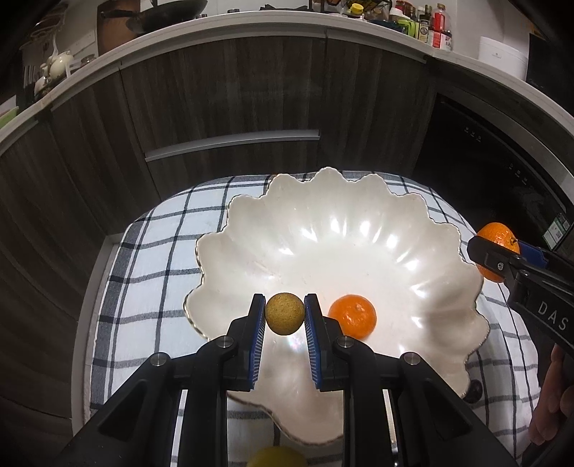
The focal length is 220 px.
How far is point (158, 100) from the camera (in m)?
0.456
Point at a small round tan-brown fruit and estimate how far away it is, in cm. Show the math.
Location: (285, 313)
Endpoints: (285, 292), (285, 335)
Size in pixels = 335 - 292 = 43 px
Physical size ~ 2.3 cm
Depth = focal length * physical size / size in pixels = 220 * 2.3 / 43 = 11.8 cm
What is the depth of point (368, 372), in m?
0.057
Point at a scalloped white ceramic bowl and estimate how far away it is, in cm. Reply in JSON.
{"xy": [359, 230], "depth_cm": 26.9}
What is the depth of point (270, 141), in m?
0.634
